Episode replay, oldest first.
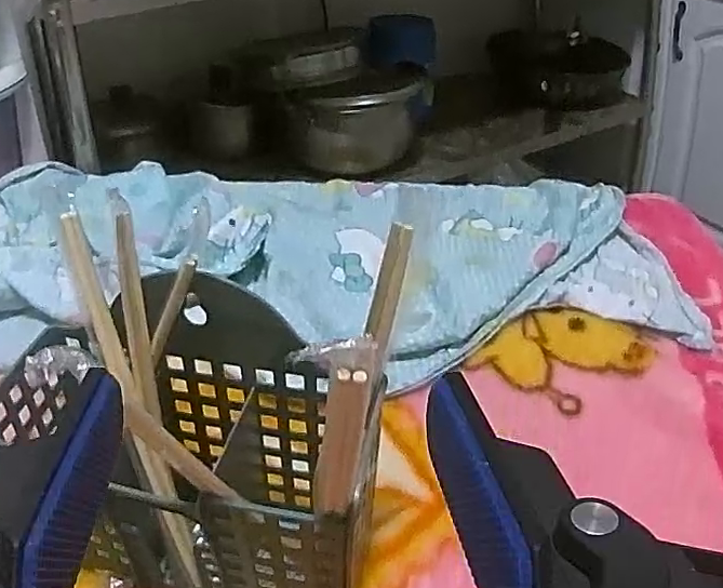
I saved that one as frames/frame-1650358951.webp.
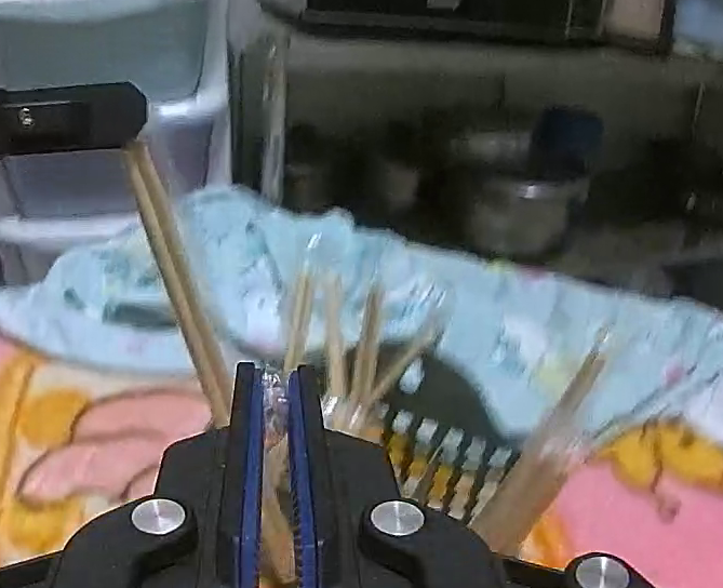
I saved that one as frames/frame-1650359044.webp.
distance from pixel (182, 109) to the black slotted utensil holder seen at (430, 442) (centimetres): 60.1
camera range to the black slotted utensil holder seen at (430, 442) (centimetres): 37.3
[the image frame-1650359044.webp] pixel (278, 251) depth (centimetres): 66.9
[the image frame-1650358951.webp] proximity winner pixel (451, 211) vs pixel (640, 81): pixel (451, 211)
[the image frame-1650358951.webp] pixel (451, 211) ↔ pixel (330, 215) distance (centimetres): 11.7
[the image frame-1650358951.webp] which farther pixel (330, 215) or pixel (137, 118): pixel (137, 118)
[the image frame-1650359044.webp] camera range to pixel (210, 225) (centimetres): 74.8
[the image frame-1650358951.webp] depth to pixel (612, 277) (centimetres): 54.5
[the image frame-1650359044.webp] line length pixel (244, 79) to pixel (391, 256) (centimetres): 42.5
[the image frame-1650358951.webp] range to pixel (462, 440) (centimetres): 10.6
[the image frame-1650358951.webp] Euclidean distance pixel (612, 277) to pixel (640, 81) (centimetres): 99.7
